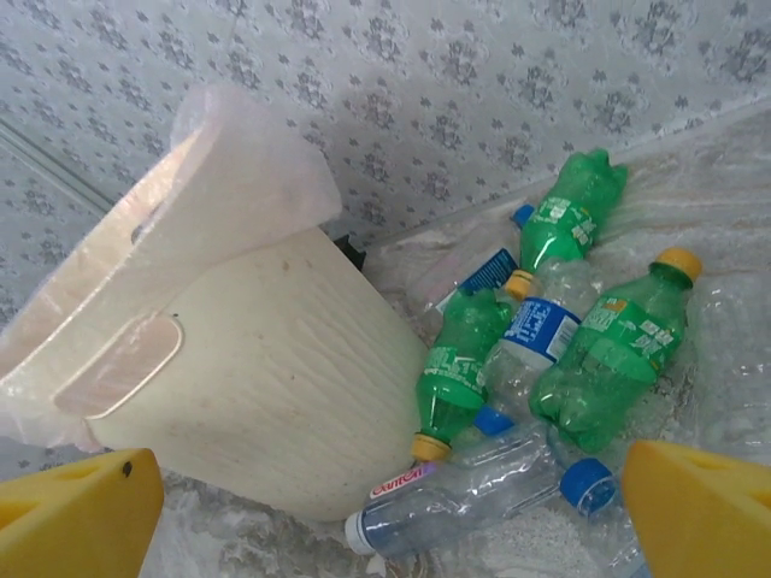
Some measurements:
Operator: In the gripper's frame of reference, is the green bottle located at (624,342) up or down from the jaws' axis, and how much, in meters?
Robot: down by 0.092 m
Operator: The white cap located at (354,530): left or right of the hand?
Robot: left
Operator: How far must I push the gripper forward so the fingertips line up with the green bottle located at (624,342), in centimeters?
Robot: 19.5 cm
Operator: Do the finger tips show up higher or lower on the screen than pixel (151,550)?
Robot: higher
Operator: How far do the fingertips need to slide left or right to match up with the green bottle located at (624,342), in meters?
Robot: right by 0.157 m
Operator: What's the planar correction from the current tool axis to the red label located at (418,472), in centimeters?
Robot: right by 2.4 cm, then down by 20.5 cm
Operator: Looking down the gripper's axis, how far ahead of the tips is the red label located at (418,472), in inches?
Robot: 7.6 in
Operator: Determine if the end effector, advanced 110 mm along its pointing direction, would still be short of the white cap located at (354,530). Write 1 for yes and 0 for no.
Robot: 1
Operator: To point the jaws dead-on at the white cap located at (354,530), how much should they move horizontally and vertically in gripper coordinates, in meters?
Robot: left by 0.026 m, then down by 0.258 m
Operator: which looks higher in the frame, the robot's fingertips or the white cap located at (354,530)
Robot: the robot's fingertips
